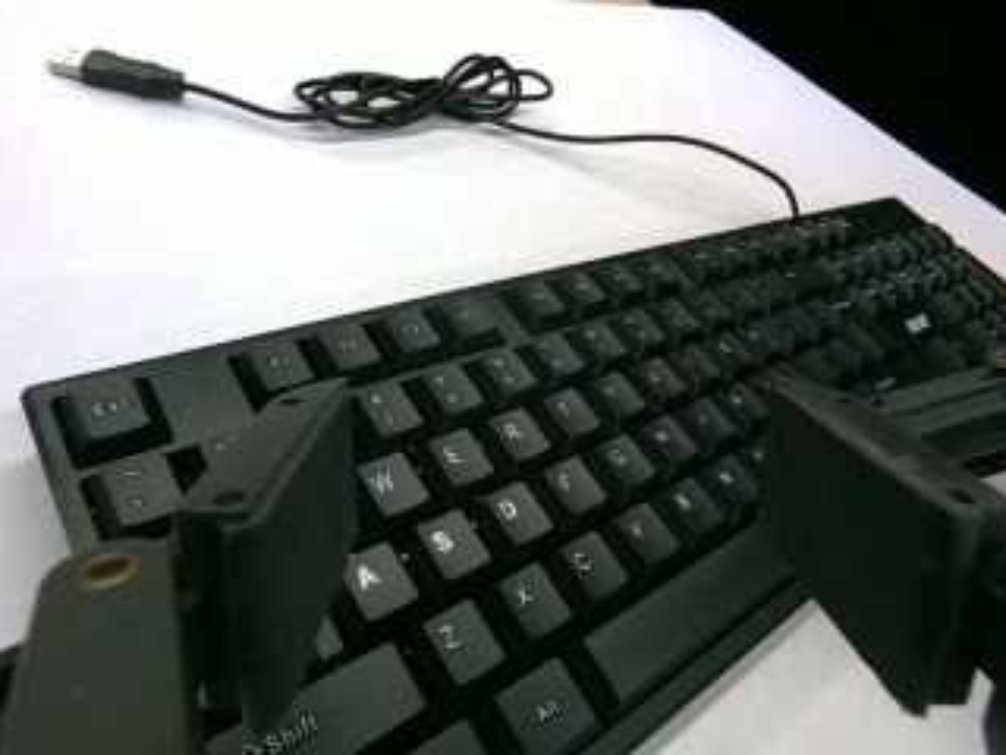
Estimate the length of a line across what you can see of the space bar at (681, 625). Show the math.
Real size ≈ 1.6 cm
Opposite edges: (657, 593), (700, 650)
Size in the image = √((700 − 657)² + (650 − 593)²) = 71 px
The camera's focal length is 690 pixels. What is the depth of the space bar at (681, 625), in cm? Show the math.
Depth = focal length × real size ÷ size in the image = 690 × 1.6 ÷ 71 = 15.5 cm
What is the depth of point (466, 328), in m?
0.196
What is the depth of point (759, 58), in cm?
58.1
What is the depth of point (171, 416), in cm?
15.2
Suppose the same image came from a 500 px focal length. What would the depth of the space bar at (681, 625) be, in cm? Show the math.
Depth = focal length × real size ÷ size in the image = 500 × 1.6 ÷ 71 = 11.3 cm
